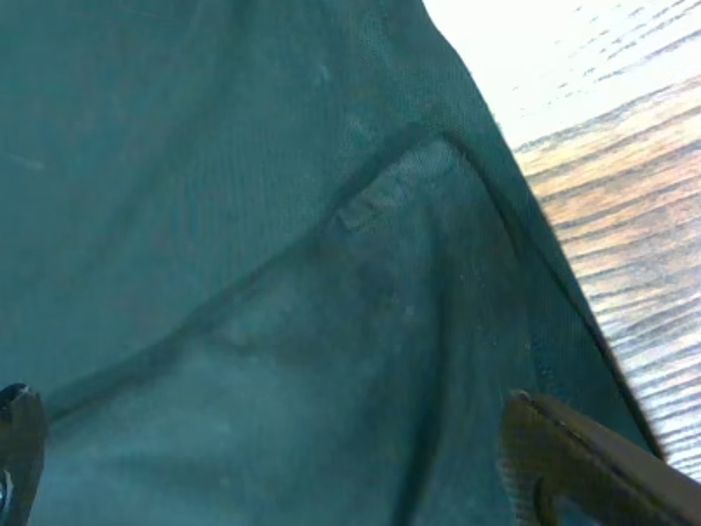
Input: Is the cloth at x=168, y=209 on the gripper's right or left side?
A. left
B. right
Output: A
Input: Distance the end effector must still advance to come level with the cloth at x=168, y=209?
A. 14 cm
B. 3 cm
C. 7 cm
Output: A
